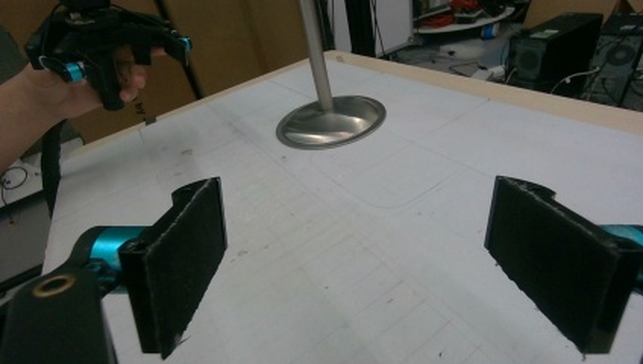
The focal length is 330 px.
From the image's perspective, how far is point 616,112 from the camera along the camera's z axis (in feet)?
1.081

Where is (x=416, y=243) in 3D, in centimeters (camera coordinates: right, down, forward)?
(7.1, 4.6, 24.6)

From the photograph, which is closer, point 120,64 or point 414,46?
point 120,64

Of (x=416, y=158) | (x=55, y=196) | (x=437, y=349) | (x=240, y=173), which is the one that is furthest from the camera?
(x=55, y=196)

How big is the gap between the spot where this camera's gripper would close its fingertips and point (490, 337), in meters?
0.136

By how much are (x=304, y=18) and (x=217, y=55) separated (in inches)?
63.85

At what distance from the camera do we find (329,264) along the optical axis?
0.246 m

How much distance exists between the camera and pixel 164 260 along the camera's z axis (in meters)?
0.068

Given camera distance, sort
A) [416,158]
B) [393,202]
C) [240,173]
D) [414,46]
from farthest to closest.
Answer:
[414,46] > [240,173] > [416,158] > [393,202]

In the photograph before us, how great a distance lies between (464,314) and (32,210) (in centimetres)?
230.0

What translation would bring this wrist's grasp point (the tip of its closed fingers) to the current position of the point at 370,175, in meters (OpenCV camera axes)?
(0.040, -0.013, 0.214)

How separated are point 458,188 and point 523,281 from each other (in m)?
0.209

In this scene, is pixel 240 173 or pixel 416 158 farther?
pixel 240 173

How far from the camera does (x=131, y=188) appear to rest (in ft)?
1.322

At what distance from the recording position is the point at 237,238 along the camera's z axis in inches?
11.43

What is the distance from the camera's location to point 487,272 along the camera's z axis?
21.4cm

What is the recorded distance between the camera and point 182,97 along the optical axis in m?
1.893

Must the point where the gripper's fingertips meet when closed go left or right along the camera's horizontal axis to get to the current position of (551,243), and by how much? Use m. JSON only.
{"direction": "right", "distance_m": 0.044}

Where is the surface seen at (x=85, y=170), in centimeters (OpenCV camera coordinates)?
(-34.2, -1.6, 47.5)

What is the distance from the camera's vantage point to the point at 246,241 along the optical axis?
0.284m

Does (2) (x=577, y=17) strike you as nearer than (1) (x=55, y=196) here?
No

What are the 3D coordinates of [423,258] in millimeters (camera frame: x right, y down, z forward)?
(73, 55, 234)

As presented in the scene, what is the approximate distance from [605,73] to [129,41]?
168.5 centimetres

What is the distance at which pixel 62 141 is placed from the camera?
7.689 feet

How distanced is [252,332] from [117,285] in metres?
0.167

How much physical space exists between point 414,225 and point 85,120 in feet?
6.326

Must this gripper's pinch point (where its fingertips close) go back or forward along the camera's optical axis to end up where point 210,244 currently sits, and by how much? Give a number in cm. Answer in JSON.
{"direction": "back", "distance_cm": 2.4}
